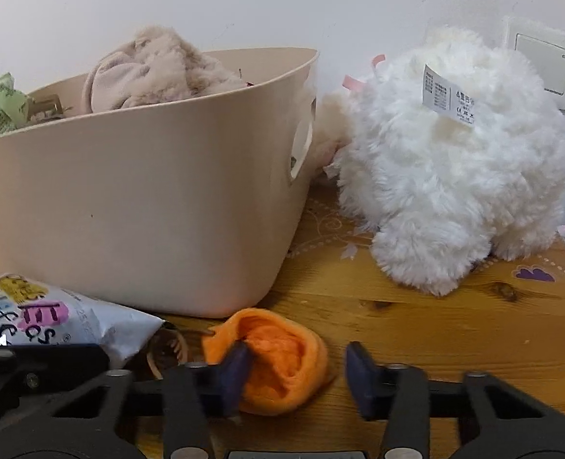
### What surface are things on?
A wooden surface

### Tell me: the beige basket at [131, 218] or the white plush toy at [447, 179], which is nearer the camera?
beige basket

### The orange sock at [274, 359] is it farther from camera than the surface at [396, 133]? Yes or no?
No.

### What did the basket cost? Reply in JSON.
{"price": null, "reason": "can't tell from the photo"}

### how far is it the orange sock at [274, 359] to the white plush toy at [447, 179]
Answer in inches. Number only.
4.4

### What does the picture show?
A beige basket with soft items in it stands beside a fluffy white plush, with a rolled orange cloth and a printed packet in front, near black gripper fingers.

